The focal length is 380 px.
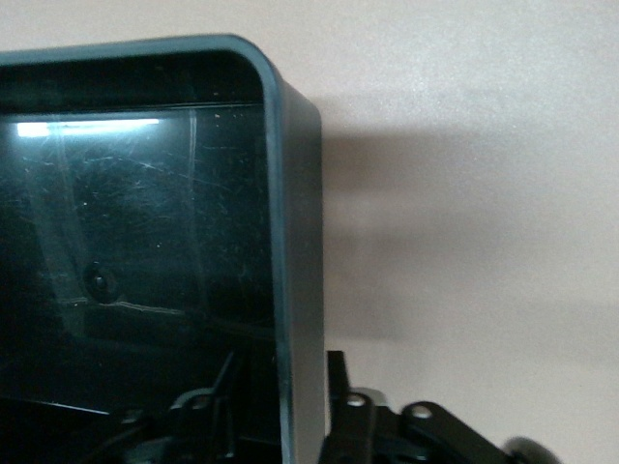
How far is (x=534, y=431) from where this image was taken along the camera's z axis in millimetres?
208

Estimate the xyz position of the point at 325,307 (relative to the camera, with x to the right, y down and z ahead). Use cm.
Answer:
(0.8, 4.3, 21.8)

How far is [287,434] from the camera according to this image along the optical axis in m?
0.11

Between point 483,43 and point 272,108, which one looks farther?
point 483,43

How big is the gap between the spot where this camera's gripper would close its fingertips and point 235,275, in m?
0.07

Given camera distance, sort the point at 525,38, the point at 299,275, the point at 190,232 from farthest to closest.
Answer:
the point at 190,232 → the point at 525,38 → the point at 299,275

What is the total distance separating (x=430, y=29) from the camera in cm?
16.8

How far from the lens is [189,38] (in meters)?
0.09

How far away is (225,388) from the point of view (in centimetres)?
12.8

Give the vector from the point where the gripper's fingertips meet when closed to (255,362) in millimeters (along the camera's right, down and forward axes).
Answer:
(-22, 17, 57)

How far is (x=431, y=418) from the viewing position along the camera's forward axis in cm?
10.4

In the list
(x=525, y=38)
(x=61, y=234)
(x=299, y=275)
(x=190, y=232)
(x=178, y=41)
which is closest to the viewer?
(x=178, y=41)

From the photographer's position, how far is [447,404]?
21.7 cm

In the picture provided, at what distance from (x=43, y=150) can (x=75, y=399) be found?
166 millimetres

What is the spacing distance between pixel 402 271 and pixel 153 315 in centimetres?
15.1

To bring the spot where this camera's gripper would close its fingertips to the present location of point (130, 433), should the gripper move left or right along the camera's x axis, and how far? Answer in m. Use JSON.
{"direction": "left", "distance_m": 0.039}

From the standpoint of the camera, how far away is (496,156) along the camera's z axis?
6.89 inches

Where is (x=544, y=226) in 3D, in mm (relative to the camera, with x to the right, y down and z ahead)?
(111, -3, 178)

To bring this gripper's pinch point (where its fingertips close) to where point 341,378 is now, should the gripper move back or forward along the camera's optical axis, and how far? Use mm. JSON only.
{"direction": "back", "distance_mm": 31}

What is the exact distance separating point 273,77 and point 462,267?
148mm

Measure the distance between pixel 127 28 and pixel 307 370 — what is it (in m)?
0.20

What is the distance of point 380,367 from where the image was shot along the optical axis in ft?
0.72

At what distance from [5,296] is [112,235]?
104mm

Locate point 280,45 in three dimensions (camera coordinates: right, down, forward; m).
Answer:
(-0.016, -0.093, 0.184)

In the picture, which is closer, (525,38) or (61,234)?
(525,38)

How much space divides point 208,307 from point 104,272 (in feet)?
0.23

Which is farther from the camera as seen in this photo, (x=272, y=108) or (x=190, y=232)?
(x=190, y=232)
